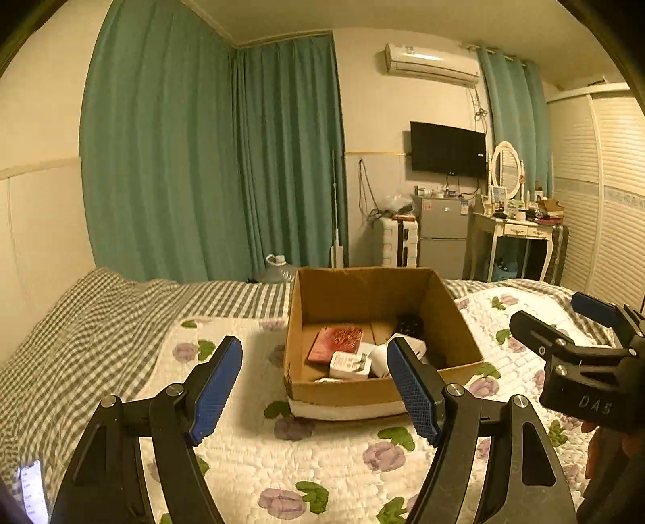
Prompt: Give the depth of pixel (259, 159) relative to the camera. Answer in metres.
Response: 2.02 metres.

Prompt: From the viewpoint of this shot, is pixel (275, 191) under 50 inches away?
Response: No.

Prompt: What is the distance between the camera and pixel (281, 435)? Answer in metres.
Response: 0.25 metres.

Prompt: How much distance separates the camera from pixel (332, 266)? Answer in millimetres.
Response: 2277 millimetres.

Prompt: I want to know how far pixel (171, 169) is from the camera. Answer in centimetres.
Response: 113 centimetres.

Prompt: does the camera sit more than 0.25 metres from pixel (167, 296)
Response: Yes.

